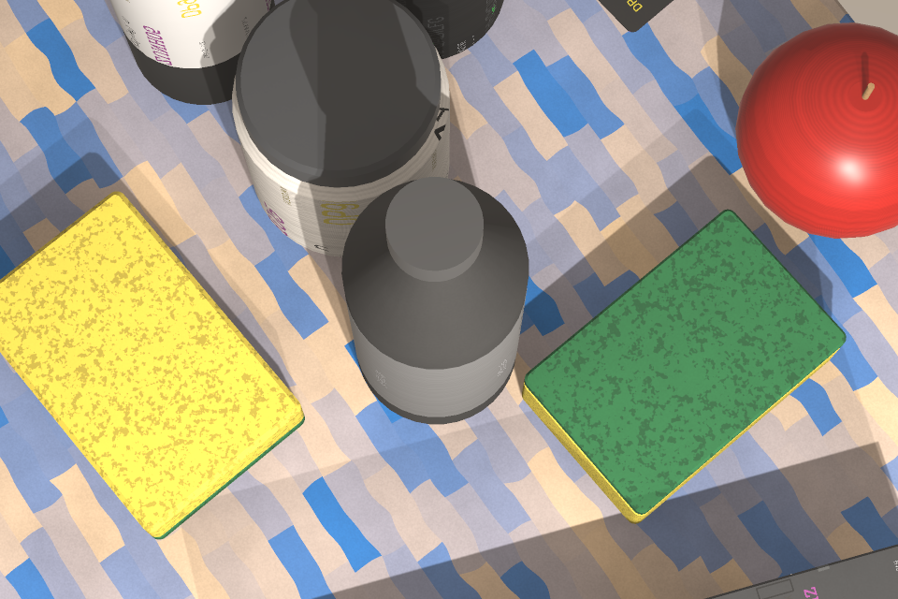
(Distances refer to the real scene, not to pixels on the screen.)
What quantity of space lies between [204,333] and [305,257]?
56 millimetres

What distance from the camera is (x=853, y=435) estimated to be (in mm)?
742

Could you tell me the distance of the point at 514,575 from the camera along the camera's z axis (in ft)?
2.39

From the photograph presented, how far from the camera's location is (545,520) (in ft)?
2.41

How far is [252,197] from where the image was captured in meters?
0.77

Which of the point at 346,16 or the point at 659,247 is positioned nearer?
the point at 346,16

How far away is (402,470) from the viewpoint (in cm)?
73.8

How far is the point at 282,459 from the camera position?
739 millimetres

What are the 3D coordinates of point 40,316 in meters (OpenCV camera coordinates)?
(-0.153, 0.007, 0.728)

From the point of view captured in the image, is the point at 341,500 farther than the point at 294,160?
Yes

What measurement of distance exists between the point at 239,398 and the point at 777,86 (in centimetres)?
22.9

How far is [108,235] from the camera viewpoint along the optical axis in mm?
736

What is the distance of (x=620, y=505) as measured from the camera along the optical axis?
72.3 cm

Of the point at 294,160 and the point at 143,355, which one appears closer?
the point at 294,160

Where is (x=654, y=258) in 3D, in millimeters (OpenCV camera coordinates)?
(80, -16, 759)

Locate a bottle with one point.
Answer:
(435, 298)

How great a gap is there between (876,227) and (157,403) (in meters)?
0.28

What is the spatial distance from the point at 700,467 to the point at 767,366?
4.5 centimetres
